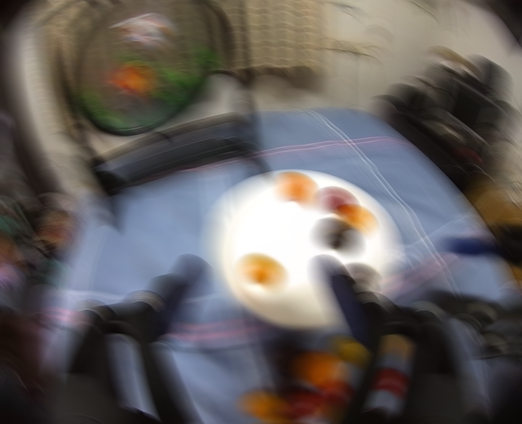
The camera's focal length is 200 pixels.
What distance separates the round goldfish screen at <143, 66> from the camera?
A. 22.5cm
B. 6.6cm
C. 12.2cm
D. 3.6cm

A

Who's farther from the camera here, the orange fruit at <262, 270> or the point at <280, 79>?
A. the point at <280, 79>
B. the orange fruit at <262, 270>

A

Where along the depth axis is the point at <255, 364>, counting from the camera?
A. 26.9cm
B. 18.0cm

B

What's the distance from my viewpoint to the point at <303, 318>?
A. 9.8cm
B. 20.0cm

B

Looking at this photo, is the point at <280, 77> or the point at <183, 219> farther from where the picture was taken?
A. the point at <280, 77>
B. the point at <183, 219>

A

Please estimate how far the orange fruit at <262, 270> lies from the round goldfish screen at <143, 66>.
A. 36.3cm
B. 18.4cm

A

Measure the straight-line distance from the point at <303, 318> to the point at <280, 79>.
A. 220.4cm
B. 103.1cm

B

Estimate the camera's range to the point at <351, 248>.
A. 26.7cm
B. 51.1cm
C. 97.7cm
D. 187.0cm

A

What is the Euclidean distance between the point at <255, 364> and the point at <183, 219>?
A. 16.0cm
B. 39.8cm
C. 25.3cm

C

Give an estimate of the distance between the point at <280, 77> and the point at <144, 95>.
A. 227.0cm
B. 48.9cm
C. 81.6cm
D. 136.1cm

C

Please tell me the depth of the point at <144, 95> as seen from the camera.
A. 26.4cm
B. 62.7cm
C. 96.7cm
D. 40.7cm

A

